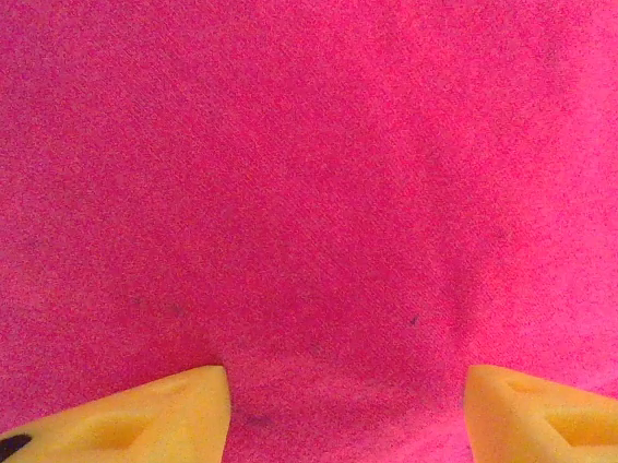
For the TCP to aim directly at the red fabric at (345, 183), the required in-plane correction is 0.000 m left and 0.040 m up.
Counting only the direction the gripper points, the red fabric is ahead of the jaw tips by 0.020 m.
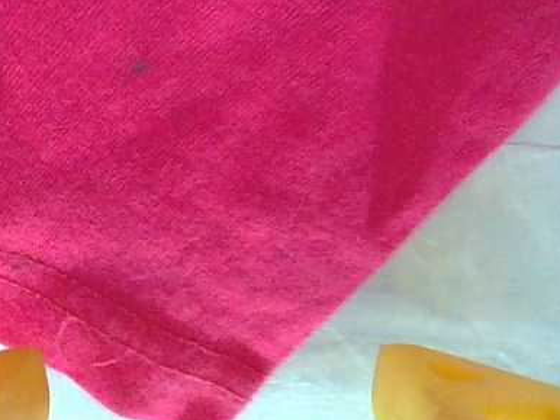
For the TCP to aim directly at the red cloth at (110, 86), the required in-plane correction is 0.015 m left and 0.044 m up.
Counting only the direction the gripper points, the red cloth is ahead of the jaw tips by 0.017 m.
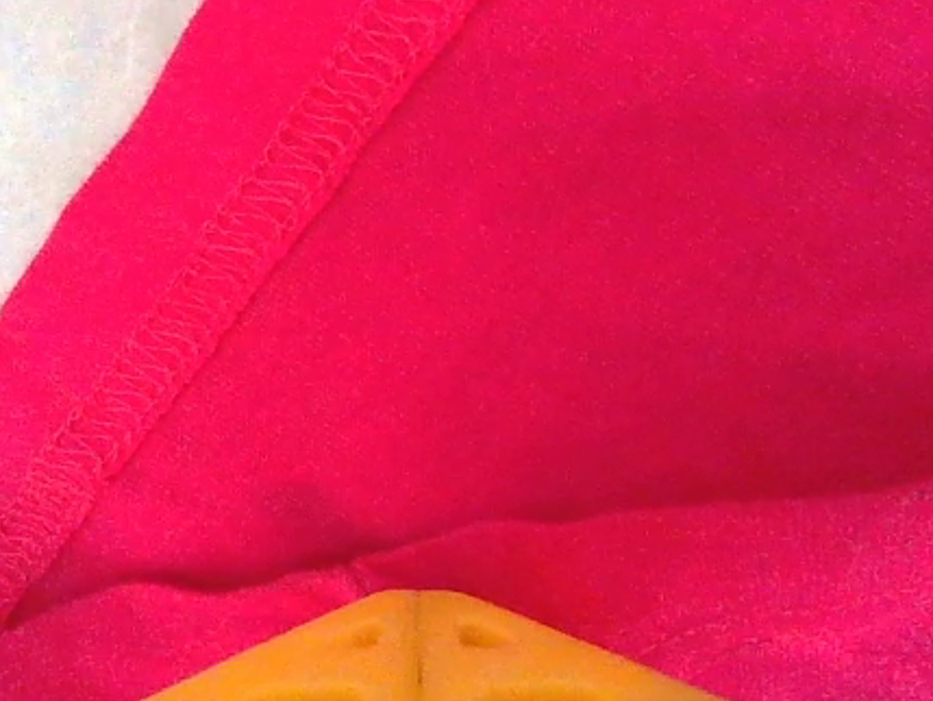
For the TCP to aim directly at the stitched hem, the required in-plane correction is 0.002 m left and 0.061 m up.
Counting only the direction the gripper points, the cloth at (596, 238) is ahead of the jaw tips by 0.015 m.
